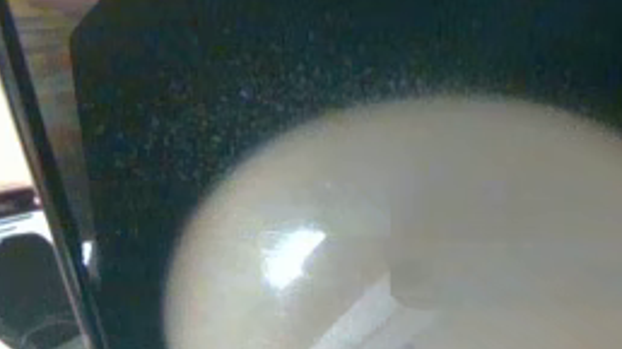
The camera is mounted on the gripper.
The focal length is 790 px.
**Question:** What's the range from the camera to the spot at <167, 58>? Roughly is fine.
**Answer:** The camera is 0.07 m from the spot at <167, 58>.

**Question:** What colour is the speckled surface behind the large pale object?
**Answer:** dark greenish black

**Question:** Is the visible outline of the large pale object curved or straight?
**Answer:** curved

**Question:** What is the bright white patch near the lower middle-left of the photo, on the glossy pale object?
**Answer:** a reflection of light

